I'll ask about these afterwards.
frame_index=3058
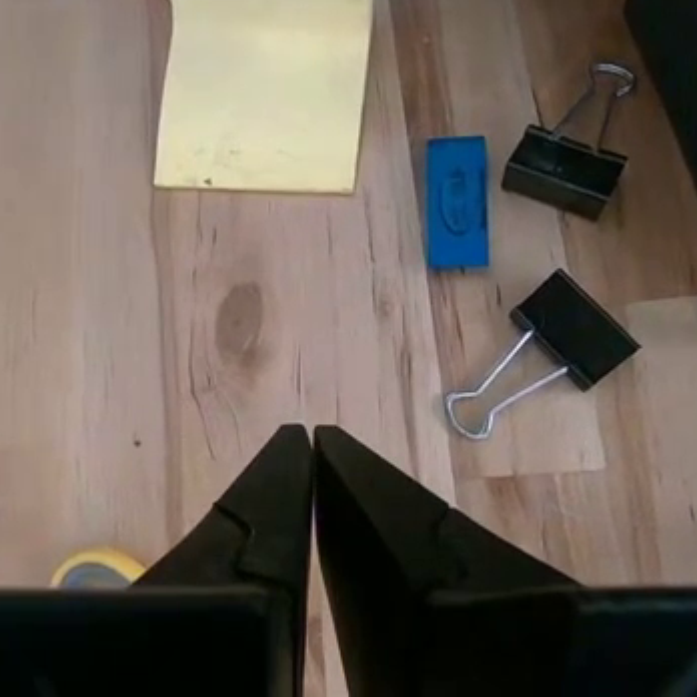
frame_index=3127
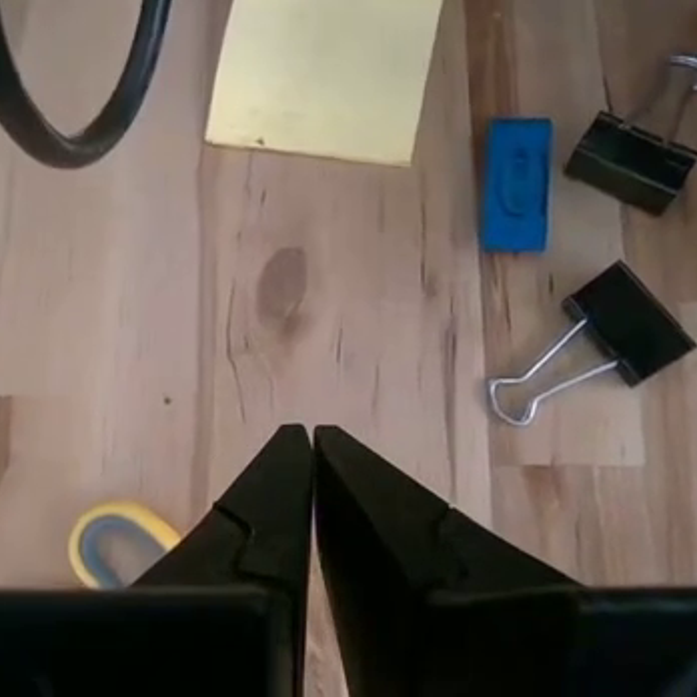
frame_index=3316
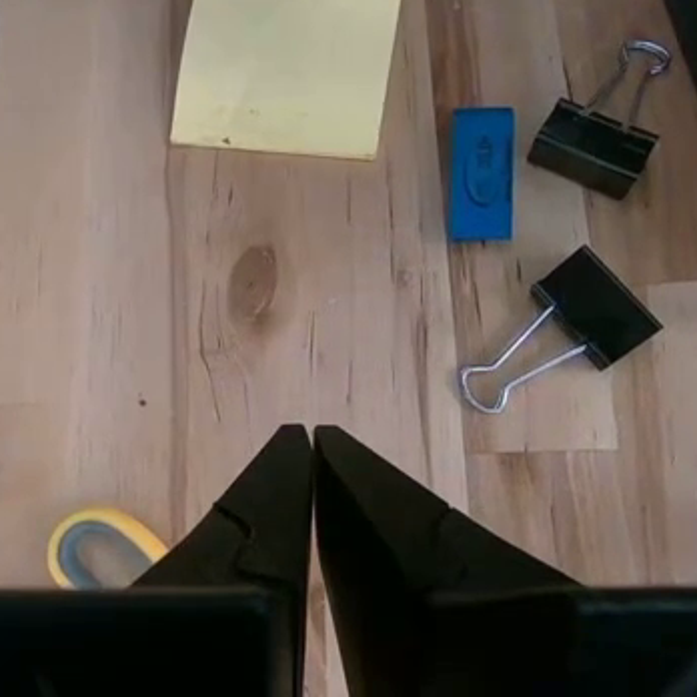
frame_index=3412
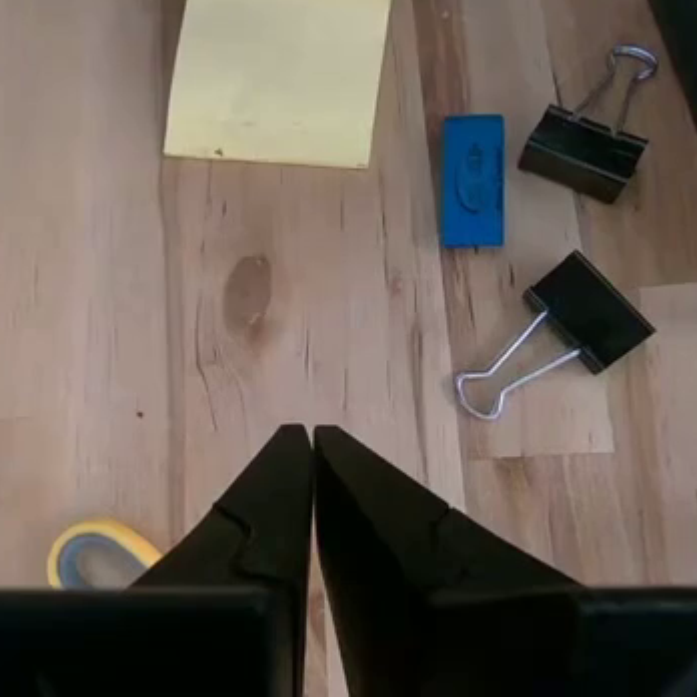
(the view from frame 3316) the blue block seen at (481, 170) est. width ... 1.9 cm.
